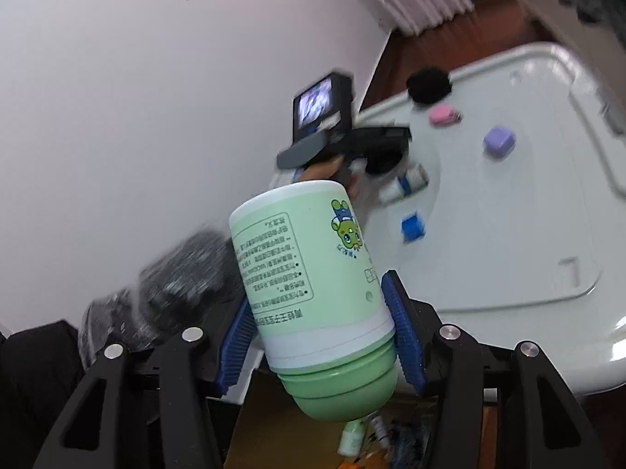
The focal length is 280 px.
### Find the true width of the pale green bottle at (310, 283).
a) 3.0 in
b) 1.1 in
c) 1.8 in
c) 1.8 in

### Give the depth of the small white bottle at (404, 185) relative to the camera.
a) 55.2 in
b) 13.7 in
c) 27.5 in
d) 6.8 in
b) 13.7 in

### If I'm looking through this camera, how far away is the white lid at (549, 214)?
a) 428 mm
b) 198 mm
b) 198 mm

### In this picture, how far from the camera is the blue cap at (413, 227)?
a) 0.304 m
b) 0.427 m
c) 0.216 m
a) 0.304 m

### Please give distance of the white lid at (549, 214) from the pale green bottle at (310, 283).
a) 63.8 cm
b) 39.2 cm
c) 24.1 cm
c) 24.1 cm

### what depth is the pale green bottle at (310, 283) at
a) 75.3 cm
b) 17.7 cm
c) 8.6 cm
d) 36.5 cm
c) 8.6 cm

